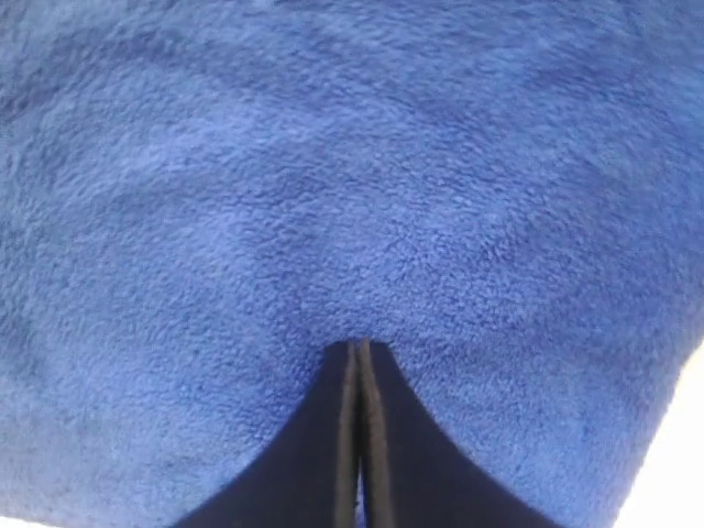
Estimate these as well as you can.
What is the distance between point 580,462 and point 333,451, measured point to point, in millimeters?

74 mm

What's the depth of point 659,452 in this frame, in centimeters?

12.4 cm

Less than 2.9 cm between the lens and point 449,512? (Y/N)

N

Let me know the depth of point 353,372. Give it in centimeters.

10.0 cm

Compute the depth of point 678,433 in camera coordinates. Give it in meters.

0.123 m

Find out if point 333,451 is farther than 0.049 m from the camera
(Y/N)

Y

